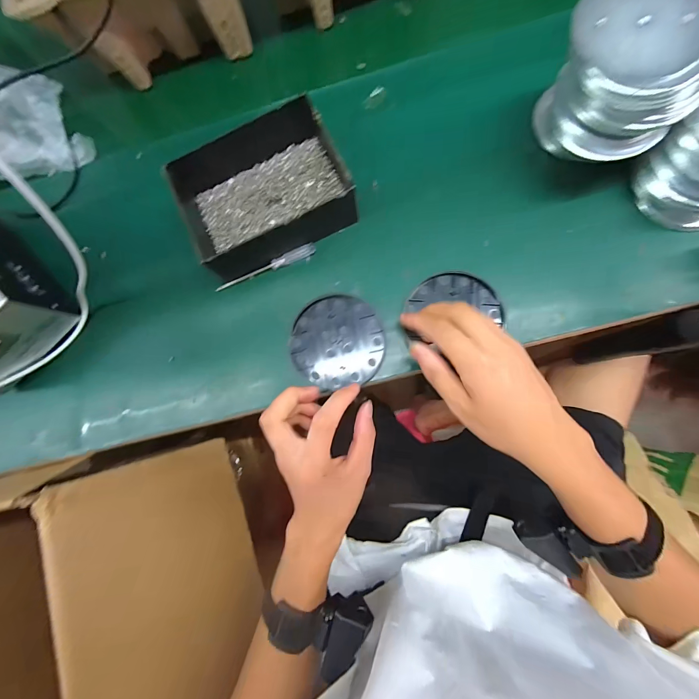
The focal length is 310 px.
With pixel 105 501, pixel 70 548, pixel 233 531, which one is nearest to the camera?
pixel 70 548

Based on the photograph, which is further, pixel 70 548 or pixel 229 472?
pixel 229 472

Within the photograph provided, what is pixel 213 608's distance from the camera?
1.170 feet

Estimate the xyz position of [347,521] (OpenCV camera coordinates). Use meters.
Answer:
(-0.002, 0.158, 0.289)

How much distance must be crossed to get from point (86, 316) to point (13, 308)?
63 mm

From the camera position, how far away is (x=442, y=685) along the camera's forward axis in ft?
0.749

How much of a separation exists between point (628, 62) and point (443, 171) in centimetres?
15.4

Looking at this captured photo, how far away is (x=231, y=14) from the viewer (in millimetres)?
340

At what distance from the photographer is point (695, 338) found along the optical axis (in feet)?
1.015

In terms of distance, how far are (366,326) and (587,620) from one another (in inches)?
12.86

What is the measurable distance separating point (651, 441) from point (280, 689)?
1202mm

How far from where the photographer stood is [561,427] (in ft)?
0.742

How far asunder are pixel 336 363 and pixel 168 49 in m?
0.440

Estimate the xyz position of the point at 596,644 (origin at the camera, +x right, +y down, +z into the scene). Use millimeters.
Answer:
(200, 239, 254)

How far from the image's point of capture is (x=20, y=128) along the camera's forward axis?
1.115ft

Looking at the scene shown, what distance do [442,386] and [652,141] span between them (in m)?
0.275

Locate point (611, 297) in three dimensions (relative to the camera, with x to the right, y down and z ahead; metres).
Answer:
(0.302, -0.060, 0.361)

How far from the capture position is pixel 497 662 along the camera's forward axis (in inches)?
9.81

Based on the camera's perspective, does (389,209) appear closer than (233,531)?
Yes

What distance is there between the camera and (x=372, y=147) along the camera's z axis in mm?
349

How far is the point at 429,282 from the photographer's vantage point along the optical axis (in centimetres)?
32.3

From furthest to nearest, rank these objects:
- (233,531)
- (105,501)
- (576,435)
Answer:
(233,531)
(105,501)
(576,435)
